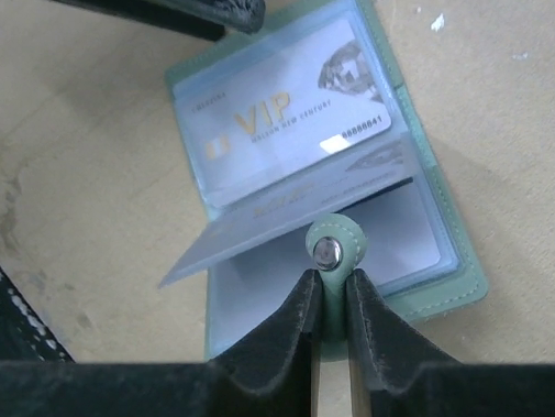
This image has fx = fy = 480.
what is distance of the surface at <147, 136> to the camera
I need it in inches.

about 9.7 inches

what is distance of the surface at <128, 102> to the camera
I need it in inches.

about 10.0 inches

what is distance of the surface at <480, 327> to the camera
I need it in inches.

about 6.8 inches

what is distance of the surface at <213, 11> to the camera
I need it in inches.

about 7.1 inches

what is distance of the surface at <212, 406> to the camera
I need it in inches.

about 1.5 inches

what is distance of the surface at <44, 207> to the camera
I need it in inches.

about 10.5 inches

